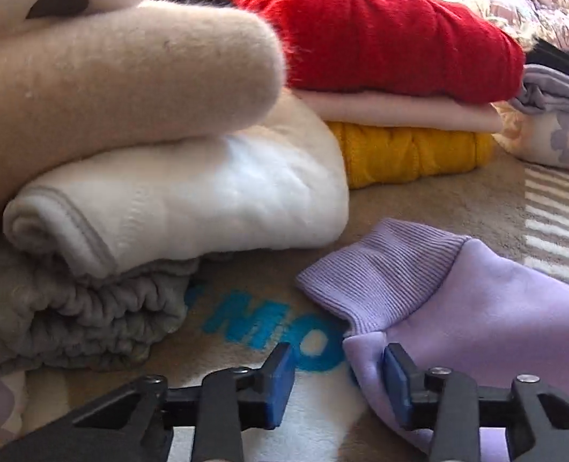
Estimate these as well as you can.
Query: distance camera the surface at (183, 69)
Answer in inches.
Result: 4.9 inches
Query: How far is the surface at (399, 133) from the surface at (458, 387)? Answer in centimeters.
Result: 20.6 centimeters
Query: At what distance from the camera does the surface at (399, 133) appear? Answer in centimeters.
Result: 25.9 centimeters
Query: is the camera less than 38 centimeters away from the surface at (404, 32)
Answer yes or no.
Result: yes
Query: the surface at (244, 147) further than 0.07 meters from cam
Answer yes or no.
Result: yes
